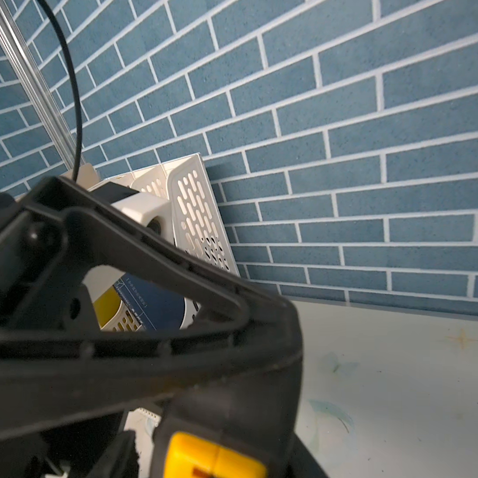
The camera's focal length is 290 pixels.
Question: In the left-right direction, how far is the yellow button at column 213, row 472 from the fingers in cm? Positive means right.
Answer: 0.4

